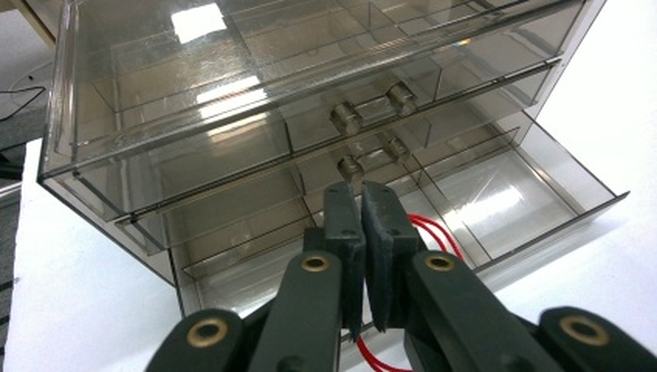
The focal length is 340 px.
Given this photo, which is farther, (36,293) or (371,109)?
(36,293)

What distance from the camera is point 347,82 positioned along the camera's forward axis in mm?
124

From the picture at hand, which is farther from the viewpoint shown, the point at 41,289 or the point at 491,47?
the point at 41,289

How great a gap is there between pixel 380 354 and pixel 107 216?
0.436ft

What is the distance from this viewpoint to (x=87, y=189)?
11.3 centimetres

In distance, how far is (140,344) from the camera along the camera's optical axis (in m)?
0.169

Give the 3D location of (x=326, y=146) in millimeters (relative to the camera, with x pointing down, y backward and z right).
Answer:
(-17, -147, -1)

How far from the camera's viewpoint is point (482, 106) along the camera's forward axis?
17.4 cm

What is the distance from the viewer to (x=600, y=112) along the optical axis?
24.2 cm

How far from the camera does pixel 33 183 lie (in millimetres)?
234

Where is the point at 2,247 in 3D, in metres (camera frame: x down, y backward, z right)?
(0.174, -0.954, -0.930)

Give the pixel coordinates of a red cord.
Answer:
[433,234]

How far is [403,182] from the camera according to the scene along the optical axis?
0.213 meters

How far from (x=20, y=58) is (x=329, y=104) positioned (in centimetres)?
205.0

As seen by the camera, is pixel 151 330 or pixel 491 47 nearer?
pixel 491 47

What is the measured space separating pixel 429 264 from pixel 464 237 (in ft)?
0.442

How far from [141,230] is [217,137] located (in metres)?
0.056

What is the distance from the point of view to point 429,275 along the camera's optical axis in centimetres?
6.6
